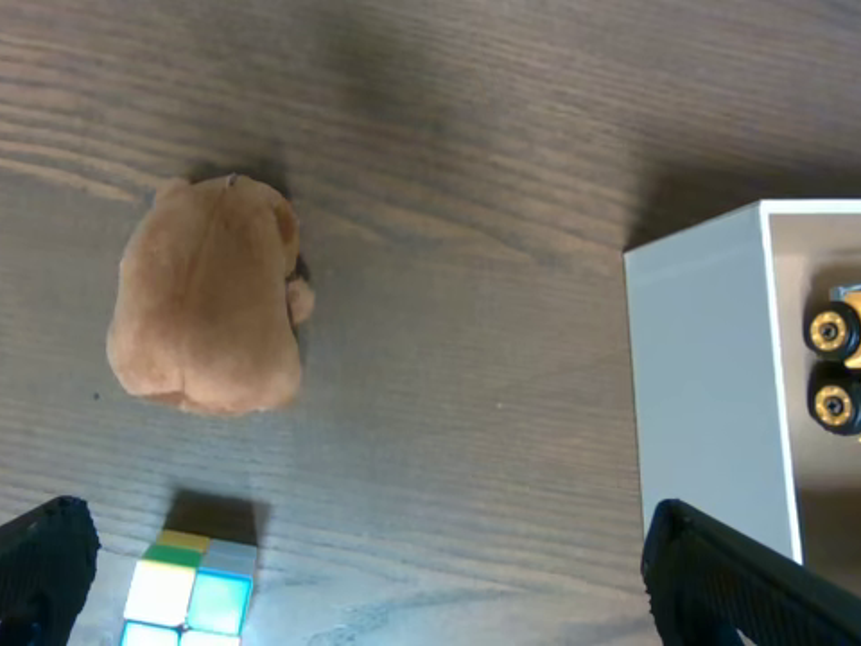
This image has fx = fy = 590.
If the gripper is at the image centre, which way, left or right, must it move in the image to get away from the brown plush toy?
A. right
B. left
A.
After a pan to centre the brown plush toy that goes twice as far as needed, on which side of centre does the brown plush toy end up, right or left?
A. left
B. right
B.
